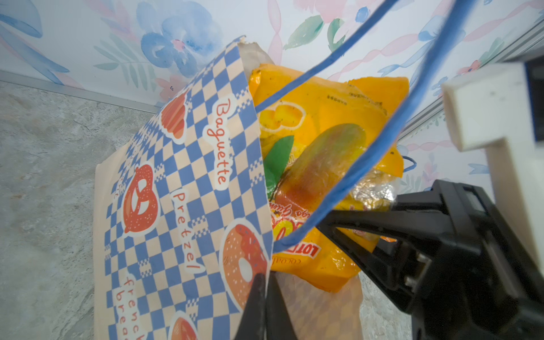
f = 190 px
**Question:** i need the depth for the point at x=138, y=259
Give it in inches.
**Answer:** 6.3 inches

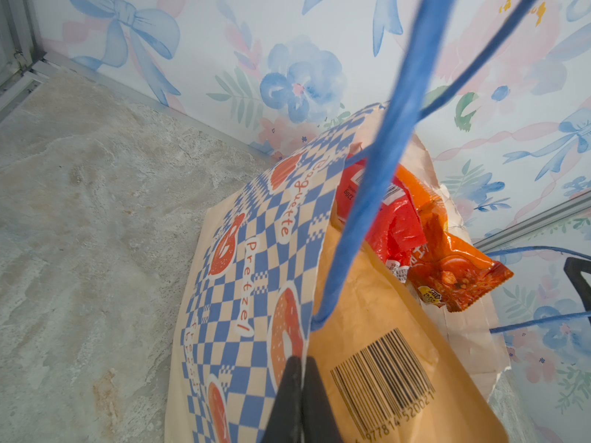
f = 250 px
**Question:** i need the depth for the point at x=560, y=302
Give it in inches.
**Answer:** 25.7 inches

